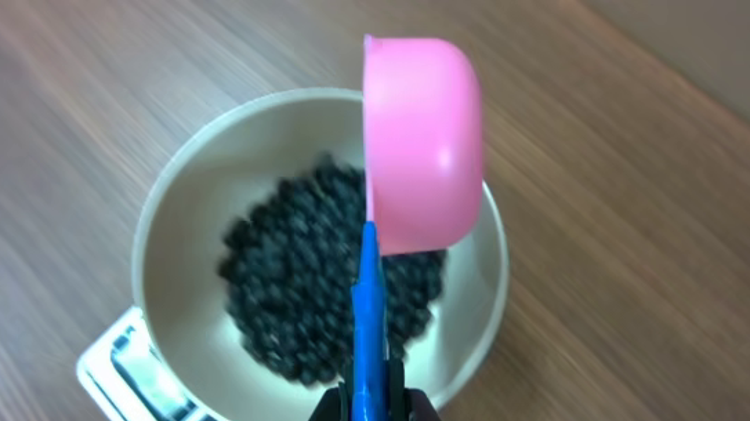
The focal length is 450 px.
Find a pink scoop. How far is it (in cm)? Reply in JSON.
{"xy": [424, 149], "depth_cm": 12.9}
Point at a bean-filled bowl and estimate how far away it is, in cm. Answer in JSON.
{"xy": [249, 236], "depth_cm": 26.0}
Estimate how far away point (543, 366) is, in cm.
29.1
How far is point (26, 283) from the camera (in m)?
0.298
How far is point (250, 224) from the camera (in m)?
0.265
